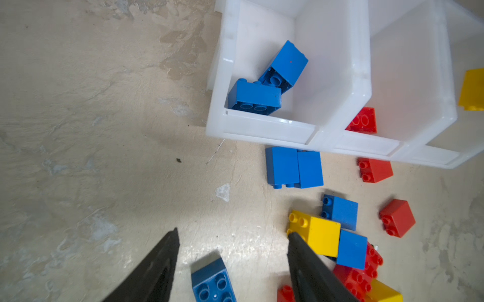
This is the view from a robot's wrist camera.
<question>To swap the blue lego seen at (210, 281) and the red lego seen at (397, 218), which way should someone at the camera slide the blue lego seen at (210, 281), right or left?</question>
<answer>right</answer>
<question>Hooking the red lego seen at (397, 218) and towing it leftward across the picture would take it which way, toward the centre or away from the centre?</question>
<answer>toward the centre</answer>
<question>Which side of the yellow lego seen at (318, 231) would I tap, right or left as seen in the image, to move it closer to the blue lego seen at (210, 281)?</question>
<answer>right</answer>
<question>Would the red lego seen at (397, 218) lead if the blue lego seen at (210, 281) and the red lego seen at (397, 218) got reeled in toward the camera together?</question>
<answer>no</answer>
<question>After turning this image 90 degrees to the right, is the blue brick seen at (340, 210) in the top or bottom half?</question>
<answer>bottom</answer>
<question>If you faced the camera, which of your ears, left or right, would be nearer to the blue brick seen at (340, 210)?</question>
<answer>left</answer>
